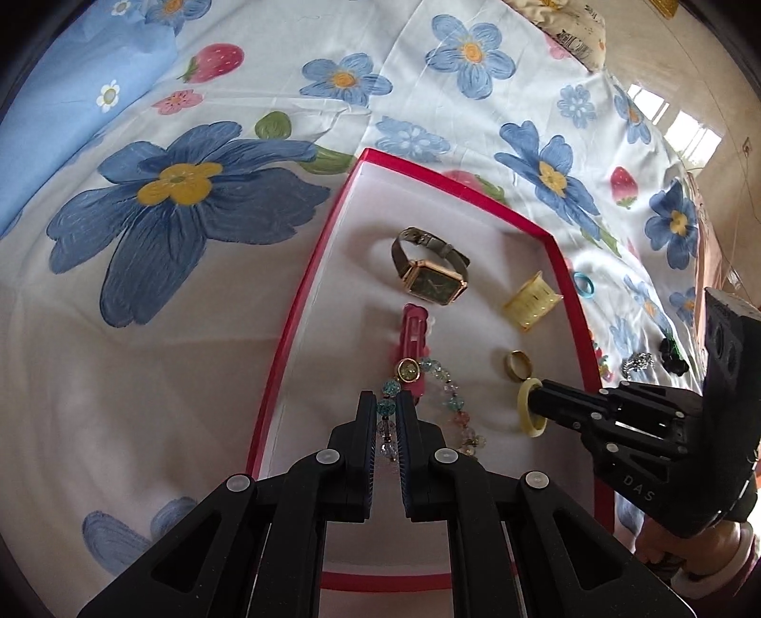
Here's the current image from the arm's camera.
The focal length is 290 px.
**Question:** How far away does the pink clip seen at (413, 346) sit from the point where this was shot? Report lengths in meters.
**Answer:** 0.156 m

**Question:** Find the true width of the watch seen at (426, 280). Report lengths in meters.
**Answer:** 0.056 m

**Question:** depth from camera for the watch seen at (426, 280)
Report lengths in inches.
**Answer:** 7.0 in

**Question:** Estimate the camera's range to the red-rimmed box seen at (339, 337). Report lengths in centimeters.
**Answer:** 15.4 cm

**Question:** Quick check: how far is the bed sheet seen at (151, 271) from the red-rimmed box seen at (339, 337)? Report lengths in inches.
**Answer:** 5.7 in

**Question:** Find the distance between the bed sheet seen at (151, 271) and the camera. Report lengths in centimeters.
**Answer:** 15.4 cm

